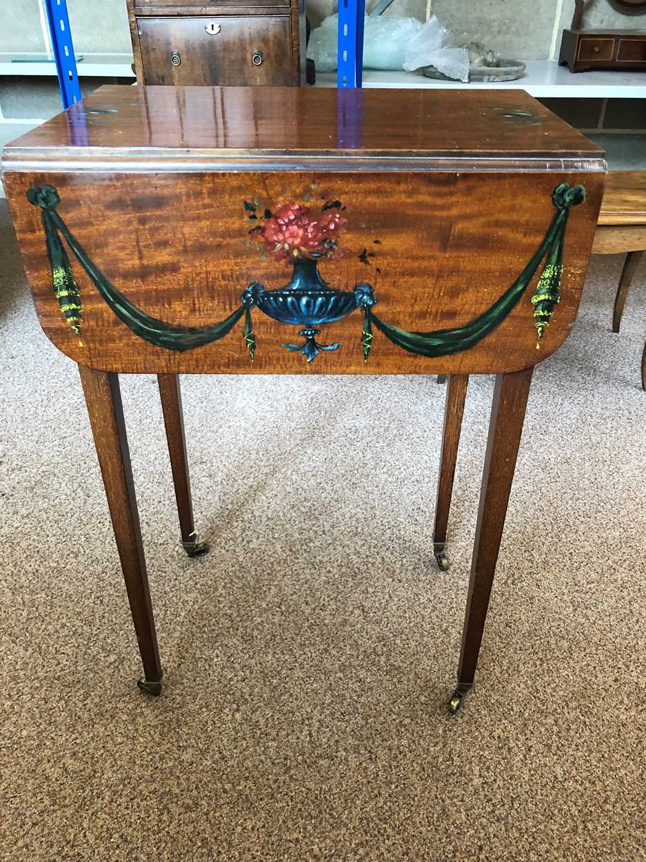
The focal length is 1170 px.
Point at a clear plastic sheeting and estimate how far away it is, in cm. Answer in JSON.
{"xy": [394, 45], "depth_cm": 285.5}
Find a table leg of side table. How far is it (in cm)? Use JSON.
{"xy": [490, 516], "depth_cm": 146.4}
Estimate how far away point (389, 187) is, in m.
1.29
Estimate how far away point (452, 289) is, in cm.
133.7
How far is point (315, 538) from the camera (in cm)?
188.0
